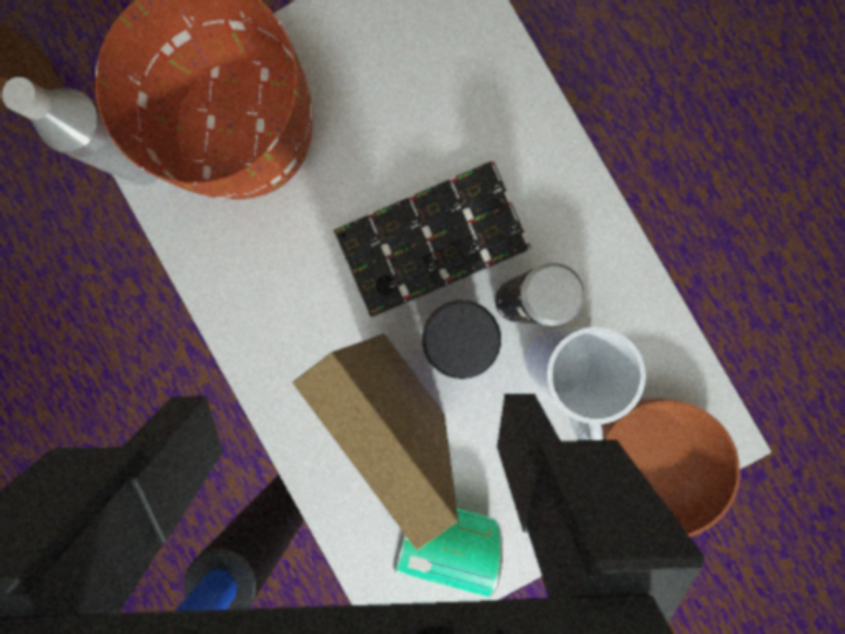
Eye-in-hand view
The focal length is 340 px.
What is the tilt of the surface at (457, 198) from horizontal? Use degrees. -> 0 degrees
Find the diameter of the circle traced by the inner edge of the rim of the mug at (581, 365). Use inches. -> 3 inches
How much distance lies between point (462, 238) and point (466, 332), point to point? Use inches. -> 5 inches
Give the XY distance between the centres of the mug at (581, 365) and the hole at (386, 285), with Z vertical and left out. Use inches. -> 9 inches
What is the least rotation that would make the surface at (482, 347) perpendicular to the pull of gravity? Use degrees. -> 0 degrees
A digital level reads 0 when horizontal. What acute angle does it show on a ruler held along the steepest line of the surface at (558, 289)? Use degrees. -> 0 degrees
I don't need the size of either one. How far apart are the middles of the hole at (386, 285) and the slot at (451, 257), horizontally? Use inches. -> 3 inches
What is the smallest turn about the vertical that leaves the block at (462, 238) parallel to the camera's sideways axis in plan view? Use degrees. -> 23 degrees
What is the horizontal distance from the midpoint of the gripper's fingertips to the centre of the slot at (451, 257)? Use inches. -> 4 inches
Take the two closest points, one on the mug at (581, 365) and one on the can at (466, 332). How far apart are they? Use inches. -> 2 inches
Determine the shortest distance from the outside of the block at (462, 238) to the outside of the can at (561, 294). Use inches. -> 1 inch
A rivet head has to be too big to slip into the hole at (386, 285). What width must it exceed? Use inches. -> 1 inch
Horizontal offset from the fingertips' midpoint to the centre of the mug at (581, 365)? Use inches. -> 7 inches
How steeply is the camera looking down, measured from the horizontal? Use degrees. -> 88 degrees
